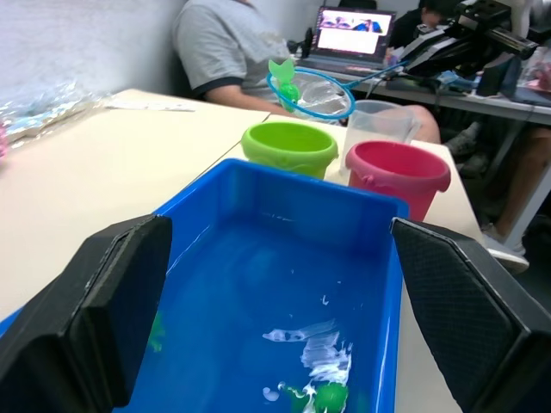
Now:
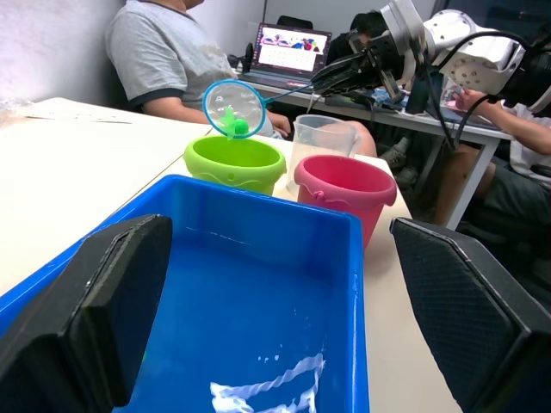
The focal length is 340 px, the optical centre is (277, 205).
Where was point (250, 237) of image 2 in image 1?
[300, 218]
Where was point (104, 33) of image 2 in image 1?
[172, 27]
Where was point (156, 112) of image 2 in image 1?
[217, 100]
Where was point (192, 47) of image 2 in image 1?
[252, 35]
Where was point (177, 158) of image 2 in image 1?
[236, 143]
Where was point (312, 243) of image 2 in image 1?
[359, 226]
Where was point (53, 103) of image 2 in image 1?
[128, 94]
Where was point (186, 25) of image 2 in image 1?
[246, 13]
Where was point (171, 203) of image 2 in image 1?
[228, 185]
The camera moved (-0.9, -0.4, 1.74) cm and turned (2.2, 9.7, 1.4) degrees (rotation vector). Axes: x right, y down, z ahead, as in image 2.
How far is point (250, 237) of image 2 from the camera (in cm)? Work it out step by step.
Same point in image 1: (300, 218)
Lens distortion: small
Corrected for the turn = (300, 218) rotated by (-2.2, -9.7, -1.4) degrees = (243, 231)
Parallax in x = 243 - 250 = -7 px, too small to triangulate
Estimated depth ≈ 35.0 cm
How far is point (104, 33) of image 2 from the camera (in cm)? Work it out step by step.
Same point in image 1: (172, 27)
Lens distortion: small
Corrected for the turn = (172, 27) rotated by (-2.2, -9.7, -1.4) degrees = (103, 35)
Parallax in y = 35 - 33 = 2 px, too small to triangulate
Estimated depth ≈ 84.7 cm
